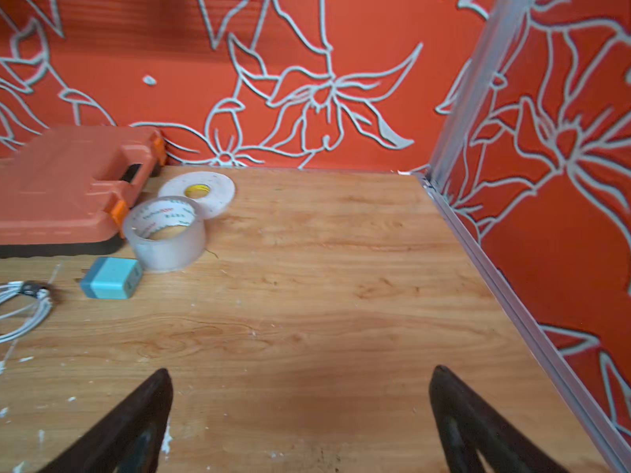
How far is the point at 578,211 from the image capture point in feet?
1.129

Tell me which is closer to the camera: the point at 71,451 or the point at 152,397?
the point at 71,451

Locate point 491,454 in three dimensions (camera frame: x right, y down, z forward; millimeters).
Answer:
(44, 51, 70)

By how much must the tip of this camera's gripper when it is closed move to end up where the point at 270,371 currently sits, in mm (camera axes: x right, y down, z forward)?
(-42, 77, 168)

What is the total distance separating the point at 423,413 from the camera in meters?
0.256

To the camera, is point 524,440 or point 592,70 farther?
point 592,70

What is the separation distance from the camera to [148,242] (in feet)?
0.998

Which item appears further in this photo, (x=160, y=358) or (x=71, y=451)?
(x=160, y=358)

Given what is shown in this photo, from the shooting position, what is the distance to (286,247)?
388mm

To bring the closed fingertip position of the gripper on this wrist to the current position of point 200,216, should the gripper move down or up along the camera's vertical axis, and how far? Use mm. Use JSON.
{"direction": "up", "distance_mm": 74}

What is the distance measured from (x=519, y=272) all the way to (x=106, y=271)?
566mm

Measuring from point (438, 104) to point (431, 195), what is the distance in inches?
6.85

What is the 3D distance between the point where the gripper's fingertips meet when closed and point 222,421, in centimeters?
18.5

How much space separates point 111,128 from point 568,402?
2.413 feet

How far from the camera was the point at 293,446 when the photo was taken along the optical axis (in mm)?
225

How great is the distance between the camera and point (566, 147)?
356mm

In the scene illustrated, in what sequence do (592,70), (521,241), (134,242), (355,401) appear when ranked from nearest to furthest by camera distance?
(355,401), (134,242), (592,70), (521,241)

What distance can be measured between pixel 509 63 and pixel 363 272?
1.306 feet

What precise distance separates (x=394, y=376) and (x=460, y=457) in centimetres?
20.8

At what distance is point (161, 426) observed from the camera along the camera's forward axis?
0.285 feet

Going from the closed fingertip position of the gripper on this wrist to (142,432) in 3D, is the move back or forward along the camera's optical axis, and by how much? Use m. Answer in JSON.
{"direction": "back", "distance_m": 0.018}

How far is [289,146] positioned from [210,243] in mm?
278

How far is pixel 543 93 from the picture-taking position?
384 millimetres

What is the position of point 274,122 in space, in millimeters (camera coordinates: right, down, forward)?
(-85, -214, 525)

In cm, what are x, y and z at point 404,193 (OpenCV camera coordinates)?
(17.4, -8.0, 53.2)

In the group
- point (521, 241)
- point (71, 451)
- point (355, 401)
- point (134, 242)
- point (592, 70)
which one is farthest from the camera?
point (521, 241)

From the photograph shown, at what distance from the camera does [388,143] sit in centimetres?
58.4
